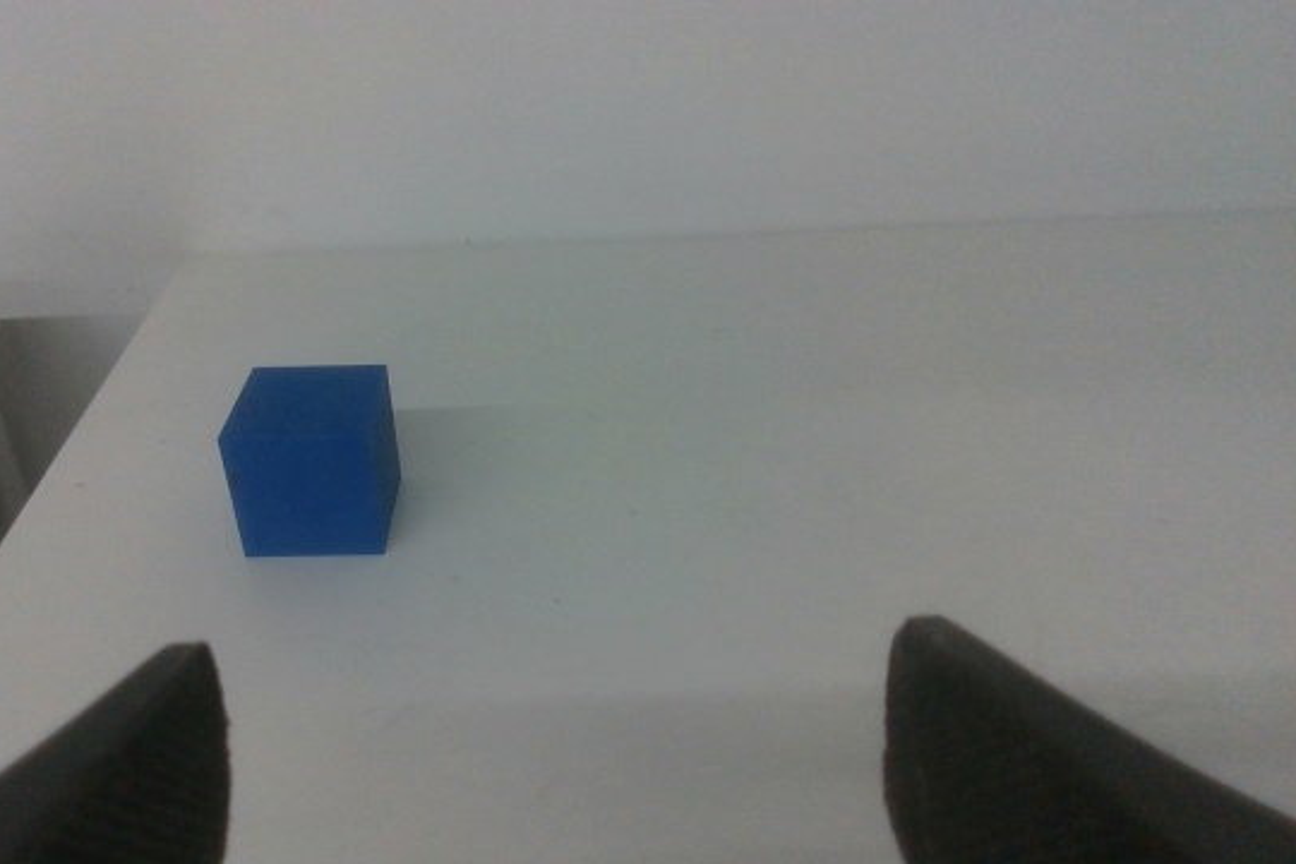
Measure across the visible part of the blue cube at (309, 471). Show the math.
Real size ≈ 6.8 cm
Endpoints: (306, 369), (312, 556)
Size in the image = √((312 − 306)² + (556 − 369)²) = 187 px
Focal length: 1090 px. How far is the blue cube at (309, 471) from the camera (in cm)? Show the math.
Depth = focal length × real size ÷ size in the image = 1090 × 6.8 ÷ 187 = 39.6 cm
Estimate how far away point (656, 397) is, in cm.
47.9
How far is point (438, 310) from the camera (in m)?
0.57
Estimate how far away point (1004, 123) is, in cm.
59.6
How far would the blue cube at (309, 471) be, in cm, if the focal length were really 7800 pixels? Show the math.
Depth = focal length × real size ÷ size in the image = 7800 × 6.8 ÷ 187 = 283.6 cm
